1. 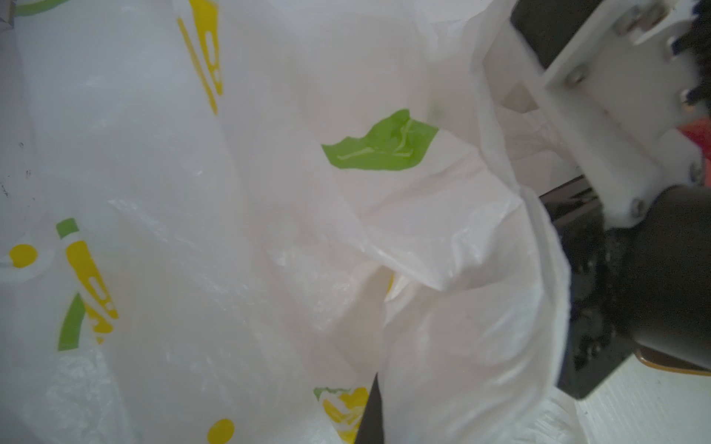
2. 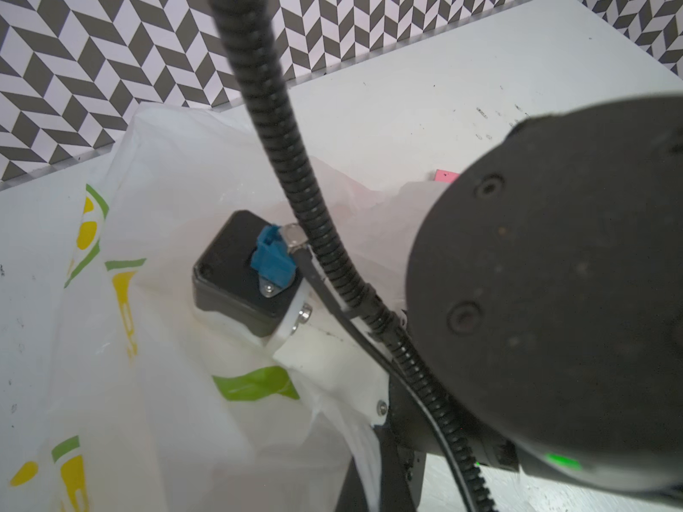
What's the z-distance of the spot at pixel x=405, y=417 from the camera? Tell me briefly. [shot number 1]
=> 6.8 cm.
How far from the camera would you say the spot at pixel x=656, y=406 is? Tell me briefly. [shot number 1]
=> Approximately 18.6 cm.
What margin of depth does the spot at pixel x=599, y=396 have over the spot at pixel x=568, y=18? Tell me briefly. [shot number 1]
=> 10.9 cm, approximately.
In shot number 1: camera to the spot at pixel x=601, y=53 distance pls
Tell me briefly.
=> 7.9 cm or so.
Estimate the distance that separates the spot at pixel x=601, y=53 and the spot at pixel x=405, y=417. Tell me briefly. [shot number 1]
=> Straight line: 12.0 cm.
